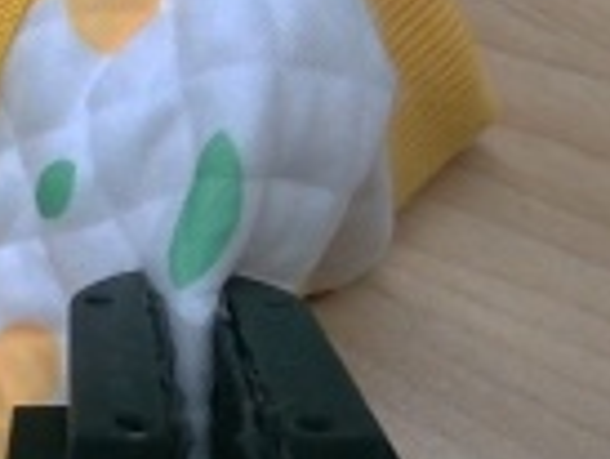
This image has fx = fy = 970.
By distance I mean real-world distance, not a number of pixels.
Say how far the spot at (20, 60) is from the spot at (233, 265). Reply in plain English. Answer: About 1.4 inches.
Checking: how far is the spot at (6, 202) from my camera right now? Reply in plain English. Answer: 3.5 inches or so.
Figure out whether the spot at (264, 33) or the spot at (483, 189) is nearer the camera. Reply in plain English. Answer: The spot at (264, 33), by the look of it.
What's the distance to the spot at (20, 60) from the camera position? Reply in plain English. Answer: Approximately 4.1 inches.
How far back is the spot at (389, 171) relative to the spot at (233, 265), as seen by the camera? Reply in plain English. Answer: The spot at (389, 171) is farther by 1.5 inches.
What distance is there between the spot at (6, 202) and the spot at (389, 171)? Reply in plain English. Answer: Estimated: 2.3 inches.
